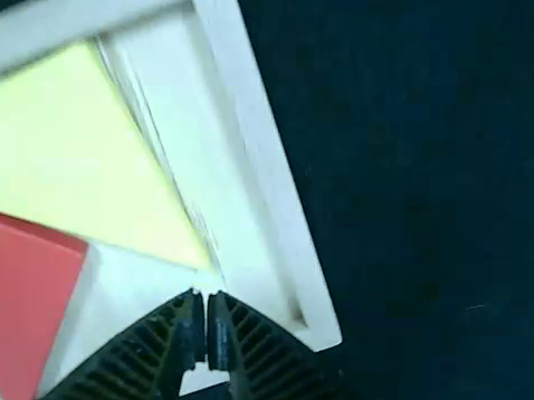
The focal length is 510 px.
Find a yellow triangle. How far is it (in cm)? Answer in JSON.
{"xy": [47, 149], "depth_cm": 14.2}
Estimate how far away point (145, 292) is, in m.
0.17
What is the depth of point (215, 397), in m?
0.19
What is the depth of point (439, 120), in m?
0.16
